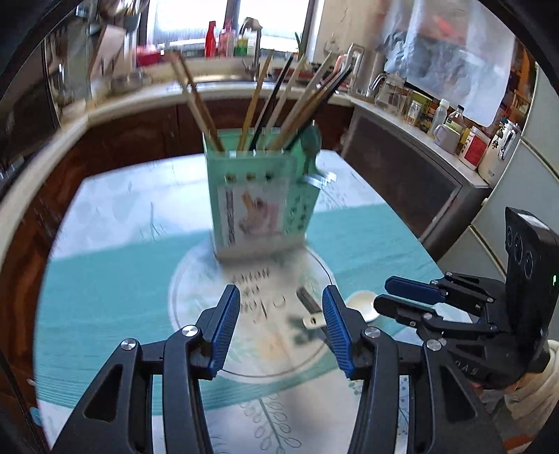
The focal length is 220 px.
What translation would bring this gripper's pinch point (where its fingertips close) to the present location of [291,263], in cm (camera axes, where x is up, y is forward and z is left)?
(0.1, 14.3, -1.8)

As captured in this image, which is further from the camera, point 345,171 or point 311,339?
point 345,171

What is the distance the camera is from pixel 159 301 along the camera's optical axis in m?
0.210

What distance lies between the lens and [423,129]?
2.204 ft

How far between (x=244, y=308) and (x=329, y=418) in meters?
0.151

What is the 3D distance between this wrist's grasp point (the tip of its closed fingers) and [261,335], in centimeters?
10.2

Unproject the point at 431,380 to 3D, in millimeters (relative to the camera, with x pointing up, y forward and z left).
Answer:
(-50, 47, -53)

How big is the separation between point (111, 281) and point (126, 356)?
0.207 meters

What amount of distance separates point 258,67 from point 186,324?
1236 mm

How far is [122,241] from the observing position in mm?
252

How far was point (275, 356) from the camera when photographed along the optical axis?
0.192m

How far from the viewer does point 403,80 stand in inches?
25.40

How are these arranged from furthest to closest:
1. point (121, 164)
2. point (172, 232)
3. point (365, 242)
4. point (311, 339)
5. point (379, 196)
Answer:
point (121, 164) → point (379, 196) → point (365, 242) → point (172, 232) → point (311, 339)

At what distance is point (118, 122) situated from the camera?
513 millimetres

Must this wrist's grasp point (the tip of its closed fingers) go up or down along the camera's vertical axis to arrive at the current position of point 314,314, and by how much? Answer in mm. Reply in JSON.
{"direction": "down", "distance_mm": 40}

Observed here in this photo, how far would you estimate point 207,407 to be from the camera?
144 mm

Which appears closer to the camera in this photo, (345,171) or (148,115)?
(345,171)

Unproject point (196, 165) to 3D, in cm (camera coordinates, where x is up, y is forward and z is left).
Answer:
(14.7, 40.5, 16.7)

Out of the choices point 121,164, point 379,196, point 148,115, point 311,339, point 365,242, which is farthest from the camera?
point 121,164

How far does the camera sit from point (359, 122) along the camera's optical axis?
79.2cm

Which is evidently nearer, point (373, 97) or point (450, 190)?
point (450, 190)

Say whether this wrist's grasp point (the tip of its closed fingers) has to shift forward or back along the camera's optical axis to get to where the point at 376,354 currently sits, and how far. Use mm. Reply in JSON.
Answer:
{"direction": "back", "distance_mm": 67}

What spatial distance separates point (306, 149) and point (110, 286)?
293 millimetres

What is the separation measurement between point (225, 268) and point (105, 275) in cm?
16.8

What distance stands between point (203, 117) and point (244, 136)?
0.164 feet

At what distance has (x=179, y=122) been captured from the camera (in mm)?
624

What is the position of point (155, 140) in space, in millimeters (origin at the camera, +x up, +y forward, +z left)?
(348, 630, 444)
